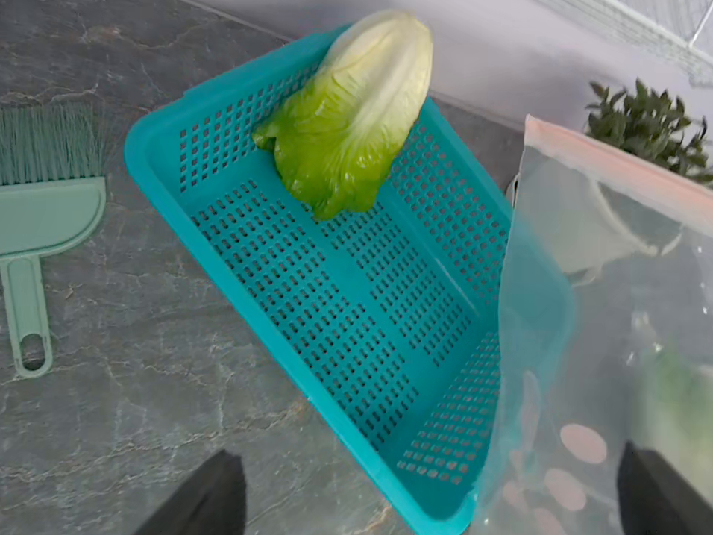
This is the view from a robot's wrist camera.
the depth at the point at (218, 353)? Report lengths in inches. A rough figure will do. Approximately 17 in
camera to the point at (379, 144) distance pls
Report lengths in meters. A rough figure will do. Approximately 0.43 m
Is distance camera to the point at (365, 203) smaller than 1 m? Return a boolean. True
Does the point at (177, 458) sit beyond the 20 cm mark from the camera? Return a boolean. True
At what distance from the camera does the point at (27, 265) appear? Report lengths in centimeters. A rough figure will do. Approximately 40 cm
